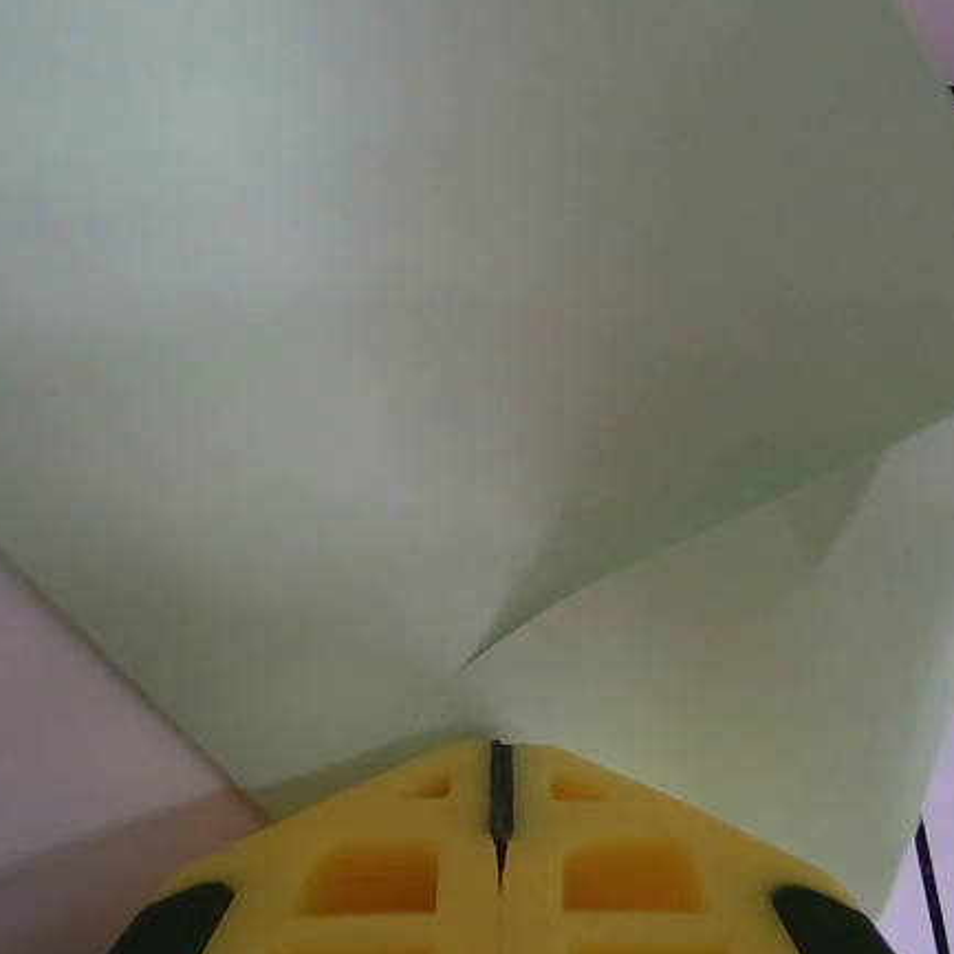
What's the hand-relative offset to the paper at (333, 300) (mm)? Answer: left: 17, up: 48, forward: 19
